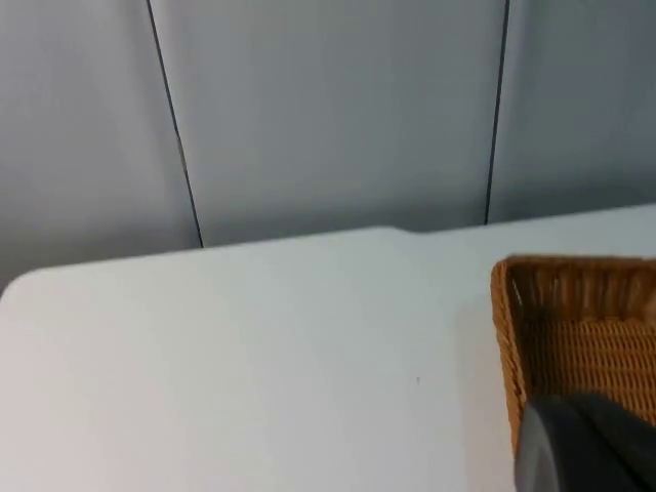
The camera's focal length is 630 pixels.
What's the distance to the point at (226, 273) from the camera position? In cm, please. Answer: around 77.7 centimeters
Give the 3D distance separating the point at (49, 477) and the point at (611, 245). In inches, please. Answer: around 26.0 inches
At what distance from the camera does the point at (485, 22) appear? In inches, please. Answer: around 28.7 inches
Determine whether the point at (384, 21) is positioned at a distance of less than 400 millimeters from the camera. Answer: no
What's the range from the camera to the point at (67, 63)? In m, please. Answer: around 0.728 meters
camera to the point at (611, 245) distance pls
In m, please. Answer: around 0.776 meters
